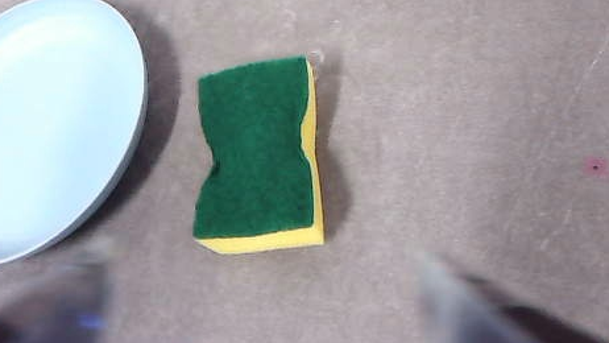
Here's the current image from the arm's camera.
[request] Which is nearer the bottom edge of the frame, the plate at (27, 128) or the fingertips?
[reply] the fingertips
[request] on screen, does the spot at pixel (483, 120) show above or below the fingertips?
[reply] above
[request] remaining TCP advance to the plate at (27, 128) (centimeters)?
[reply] 28.1
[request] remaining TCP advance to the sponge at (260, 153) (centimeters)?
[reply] 17.3
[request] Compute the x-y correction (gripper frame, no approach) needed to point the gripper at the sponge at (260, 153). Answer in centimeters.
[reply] left by 0.3 / down by 4.4
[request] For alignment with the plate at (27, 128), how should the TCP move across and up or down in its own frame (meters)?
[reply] left by 0.168 / down by 0.069
